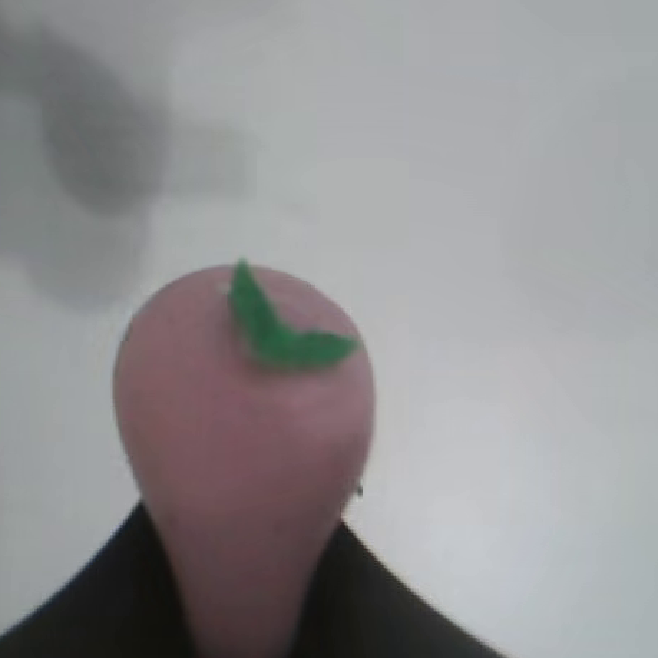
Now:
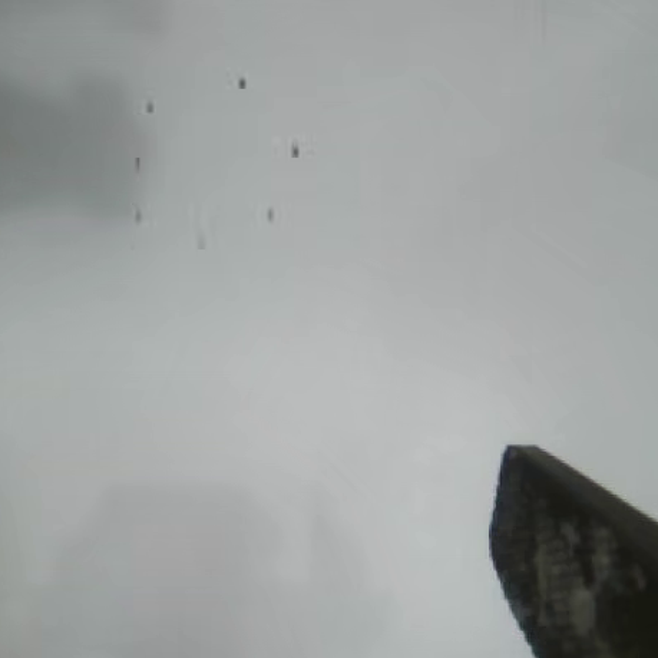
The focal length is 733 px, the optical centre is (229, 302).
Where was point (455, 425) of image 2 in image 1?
out of view
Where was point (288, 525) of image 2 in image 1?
out of view
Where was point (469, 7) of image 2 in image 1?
[579, 347]
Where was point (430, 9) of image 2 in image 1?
[529, 346]
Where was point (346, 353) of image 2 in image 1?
out of view
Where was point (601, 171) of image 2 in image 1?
out of view
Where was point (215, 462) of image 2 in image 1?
out of view
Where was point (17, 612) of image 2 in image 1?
out of view
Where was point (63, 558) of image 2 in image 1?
out of view
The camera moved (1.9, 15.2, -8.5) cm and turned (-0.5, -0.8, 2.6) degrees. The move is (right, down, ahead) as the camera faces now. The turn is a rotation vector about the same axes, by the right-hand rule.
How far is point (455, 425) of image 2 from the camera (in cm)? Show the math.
Same point in image 1: out of view, so can't triangulate
Depth ≈ 36.9 cm
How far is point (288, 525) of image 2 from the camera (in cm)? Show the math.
Same point in image 1: out of view, so can't triangulate
Depth ≈ 37.3 cm
